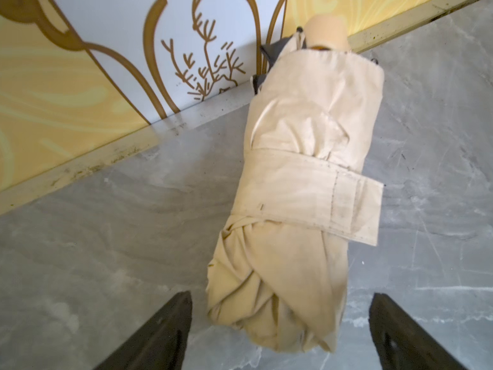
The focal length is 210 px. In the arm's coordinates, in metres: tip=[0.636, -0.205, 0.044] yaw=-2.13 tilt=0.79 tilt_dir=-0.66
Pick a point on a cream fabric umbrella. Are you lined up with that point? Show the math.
Cream fabric umbrella: at (306, 204)
Where the gripper would land if it went straight down: (278, 304)
Gap right in the image ≈ 0.011 m
Gap up in the image ≈ 0.039 m
Image right, in the arm's axes = (cos(yaw), sin(yaw)) = (cos(-2.13), sin(-2.13)) = (-0.531, -0.848)
Image up, in the arm's axes = (-sin(yaw), cos(yaw)) = (0.848, -0.531)
Move = gap right × image right + gap up × image up = 0.011 × (-0.531, -0.848) + 0.039 × (0.848, -0.531) = (0.027, -0.030) m
New position = tip + move = (0.636, -0.205) + (0.027, -0.030) = (0.663, -0.235) m
Length of the move = √(0.027² + (-0.030)²) = 0.040 m
Lined up (within 0.02 m)? 0.040 ≥ 0.02, so no
